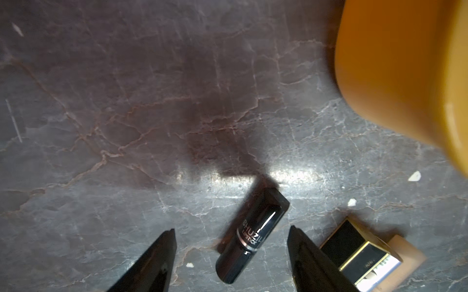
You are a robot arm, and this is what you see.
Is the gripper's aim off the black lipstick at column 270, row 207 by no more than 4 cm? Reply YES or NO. YES.
